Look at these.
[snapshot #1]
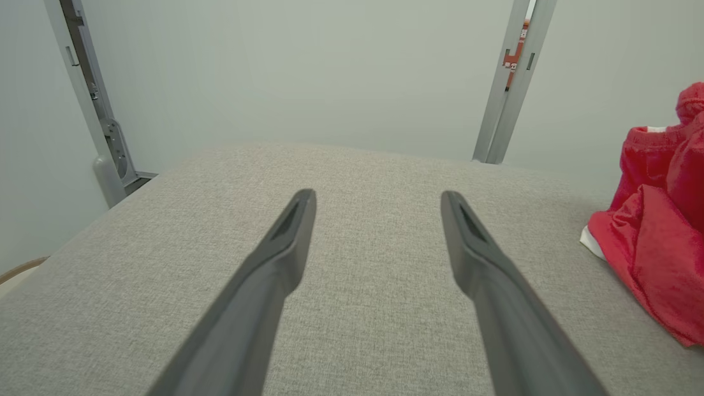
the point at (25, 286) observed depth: 26 cm.
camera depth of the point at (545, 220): 33 cm.
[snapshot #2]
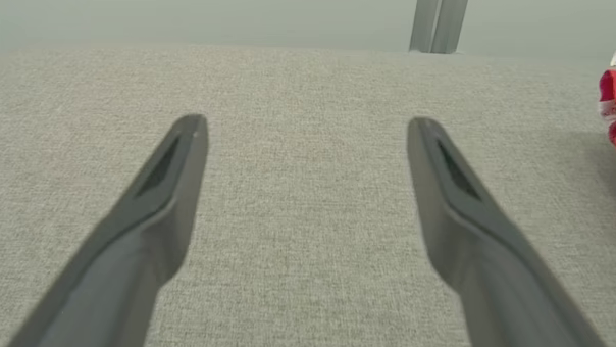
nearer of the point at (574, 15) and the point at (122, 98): The point at (122, 98).
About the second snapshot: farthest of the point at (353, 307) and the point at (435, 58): The point at (435, 58).
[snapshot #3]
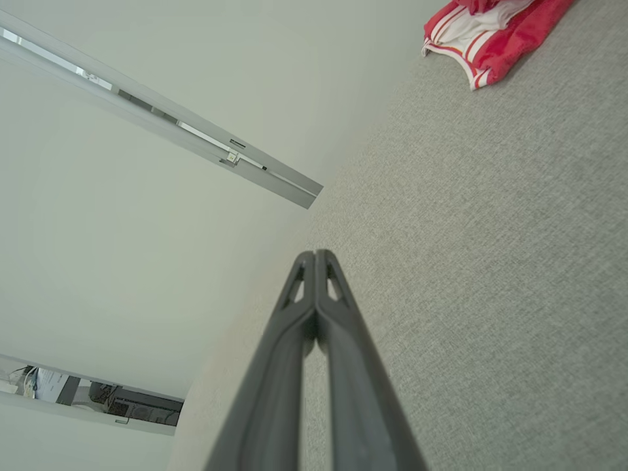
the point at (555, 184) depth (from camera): 17 cm.
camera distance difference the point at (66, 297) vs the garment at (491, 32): 67 cm.
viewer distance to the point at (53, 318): 95 cm.
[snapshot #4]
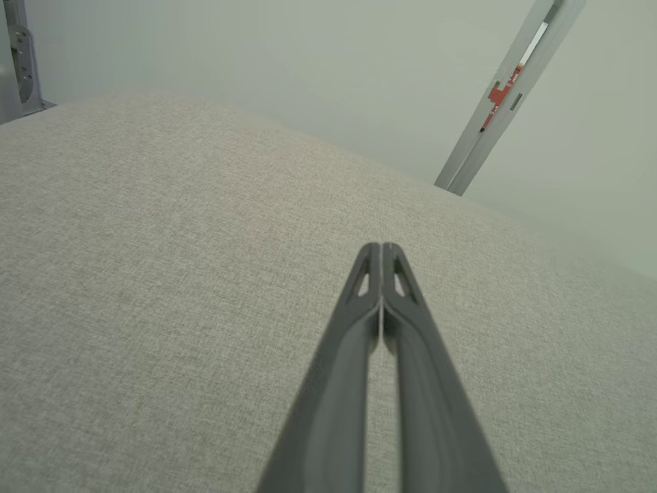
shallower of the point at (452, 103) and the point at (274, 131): The point at (274, 131).
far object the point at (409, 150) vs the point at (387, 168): The point at (409, 150).
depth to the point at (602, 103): 59 cm.
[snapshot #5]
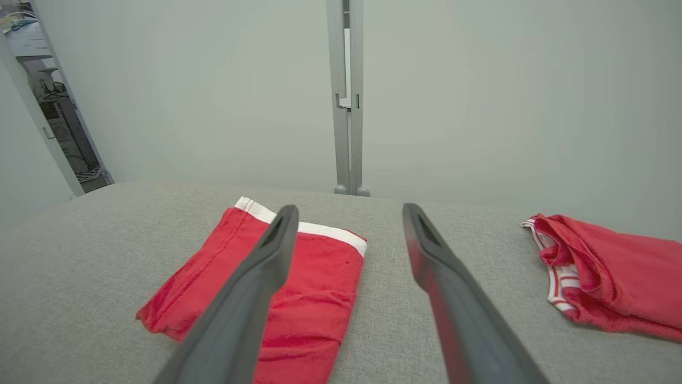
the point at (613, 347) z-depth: 21 cm.
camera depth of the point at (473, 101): 60 cm.
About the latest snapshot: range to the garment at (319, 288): 24 cm.
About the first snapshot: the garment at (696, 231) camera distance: 22 cm.
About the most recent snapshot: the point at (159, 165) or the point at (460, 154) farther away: The point at (159, 165).
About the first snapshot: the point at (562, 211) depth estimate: 35 cm.
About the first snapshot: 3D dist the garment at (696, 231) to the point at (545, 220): 12 cm.
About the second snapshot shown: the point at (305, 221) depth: 28 cm.
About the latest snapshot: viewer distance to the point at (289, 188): 85 cm.
